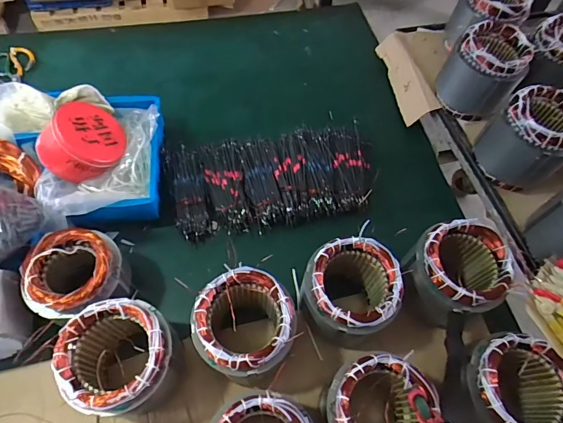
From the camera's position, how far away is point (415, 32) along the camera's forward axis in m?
1.118

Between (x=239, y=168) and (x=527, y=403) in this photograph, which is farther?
(x=239, y=168)

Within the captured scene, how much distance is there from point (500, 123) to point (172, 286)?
0.704 m

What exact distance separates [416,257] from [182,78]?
781mm

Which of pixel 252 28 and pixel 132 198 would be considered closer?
pixel 132 198

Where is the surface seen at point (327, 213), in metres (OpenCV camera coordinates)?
(0.098, 0.004, 0.830)

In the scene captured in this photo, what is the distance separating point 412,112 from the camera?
37.98 inches

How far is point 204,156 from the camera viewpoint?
85.9 cm

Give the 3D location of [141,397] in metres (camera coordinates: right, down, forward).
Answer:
(-0.189, 0.251, 0.528)

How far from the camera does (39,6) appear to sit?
2253 mm

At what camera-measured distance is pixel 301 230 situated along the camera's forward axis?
82.5cm

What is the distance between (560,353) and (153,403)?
0.598m

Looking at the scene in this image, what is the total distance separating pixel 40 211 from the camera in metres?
0.691

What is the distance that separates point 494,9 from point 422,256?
0.675 meters

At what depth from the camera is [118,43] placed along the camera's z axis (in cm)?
110.4

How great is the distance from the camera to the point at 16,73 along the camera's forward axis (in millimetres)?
1001

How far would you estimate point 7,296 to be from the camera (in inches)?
23.94

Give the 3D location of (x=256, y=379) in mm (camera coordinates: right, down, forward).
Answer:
(-39, 261, 608)

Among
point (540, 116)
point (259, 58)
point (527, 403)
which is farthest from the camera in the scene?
point (259, 58)

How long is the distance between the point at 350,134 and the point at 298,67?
31.5cm

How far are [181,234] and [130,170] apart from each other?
159 millimetres

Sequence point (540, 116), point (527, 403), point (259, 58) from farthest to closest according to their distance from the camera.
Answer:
point (259, 58)
point (540, 116)
point (527, 403)

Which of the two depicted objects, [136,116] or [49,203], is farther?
[136,116]
